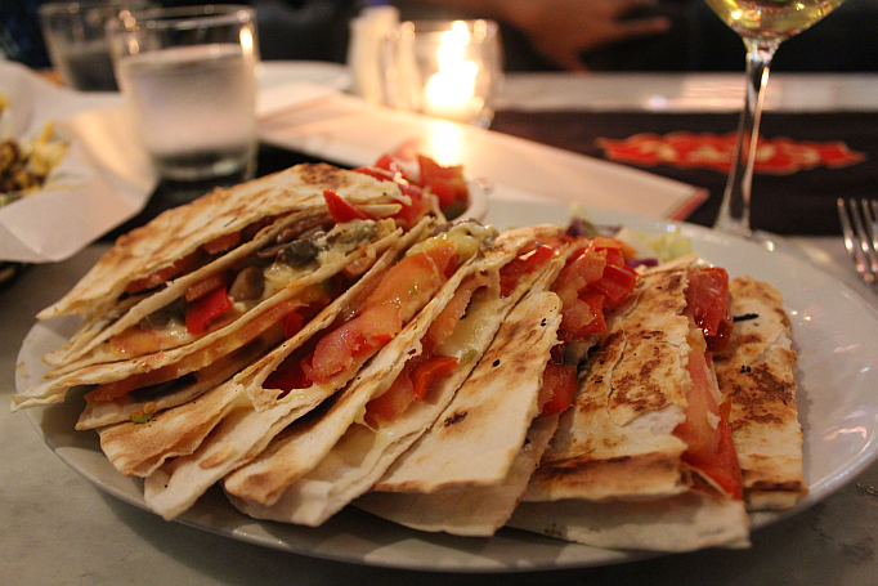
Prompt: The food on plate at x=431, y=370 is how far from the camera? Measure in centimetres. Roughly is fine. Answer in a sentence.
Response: The estimated depth of the food on plate at x=431, y=370 from the camera is 28 centimetres.

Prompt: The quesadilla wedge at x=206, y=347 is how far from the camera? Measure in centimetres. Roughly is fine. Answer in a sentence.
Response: The estimated depth of the quesadilla wedge at x=206, y=347 from the camera is 29 centimetres.

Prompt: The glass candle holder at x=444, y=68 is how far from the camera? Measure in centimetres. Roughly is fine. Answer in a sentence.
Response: The estimated depth of the glass candle holder at x=444, y=68 from the camera is 58 centimetres.

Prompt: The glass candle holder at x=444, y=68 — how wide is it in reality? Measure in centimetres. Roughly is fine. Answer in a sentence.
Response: The glass candle holder at x=444, y=68 is roughly 8 centimetres across.

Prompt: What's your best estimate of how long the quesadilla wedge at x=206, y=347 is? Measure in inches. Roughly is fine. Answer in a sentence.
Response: Measured end to end, the quesadilla wedge at x=206, y=347 is approximately 6 inches.

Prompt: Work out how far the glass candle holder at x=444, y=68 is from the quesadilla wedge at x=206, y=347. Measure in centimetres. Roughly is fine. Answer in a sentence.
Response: The 3D distance between the glass candle holder at x=444, y=68 and the quesadilla wedge at x=206, y=347 comes to 34 centimetres.

